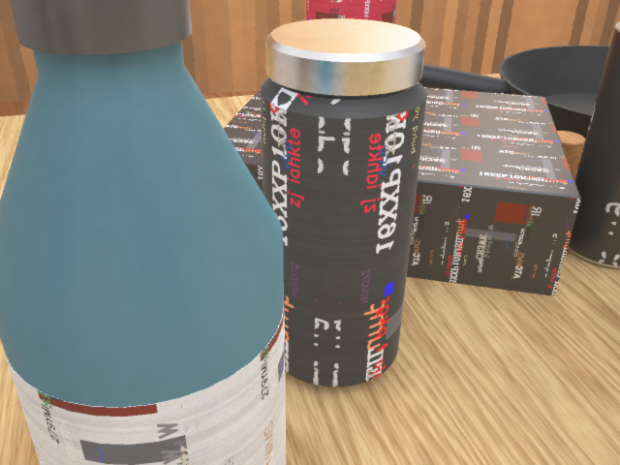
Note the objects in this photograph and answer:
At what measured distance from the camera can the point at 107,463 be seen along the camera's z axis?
12.4 centimetres

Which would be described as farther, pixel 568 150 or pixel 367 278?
pixel 568 150

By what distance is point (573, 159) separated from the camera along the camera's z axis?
43.1 centimetres

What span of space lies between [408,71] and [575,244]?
0.681 ft

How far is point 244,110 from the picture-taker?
1.309 ft

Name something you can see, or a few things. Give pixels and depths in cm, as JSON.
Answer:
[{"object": "jar", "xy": [343, 188], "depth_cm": 21.4}]

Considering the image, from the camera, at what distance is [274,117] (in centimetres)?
21.4

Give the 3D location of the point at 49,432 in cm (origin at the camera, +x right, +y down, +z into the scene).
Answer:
(-5.3, 4.1, 12.5)

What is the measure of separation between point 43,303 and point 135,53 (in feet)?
0.151

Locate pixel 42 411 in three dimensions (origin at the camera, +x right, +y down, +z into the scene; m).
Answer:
(-0.054, 0.036, 0.122)

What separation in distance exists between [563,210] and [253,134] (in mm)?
178

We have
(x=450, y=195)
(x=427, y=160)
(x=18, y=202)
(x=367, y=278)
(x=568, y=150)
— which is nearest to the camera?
(x=18, y=202)

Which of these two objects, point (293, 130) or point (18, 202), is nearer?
point (18, 202)

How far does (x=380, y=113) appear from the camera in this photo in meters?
0.203

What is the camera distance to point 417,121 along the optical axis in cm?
21.6

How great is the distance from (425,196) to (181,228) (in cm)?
22.5

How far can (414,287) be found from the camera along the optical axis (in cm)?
33.7

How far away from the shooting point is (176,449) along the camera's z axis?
124 mm
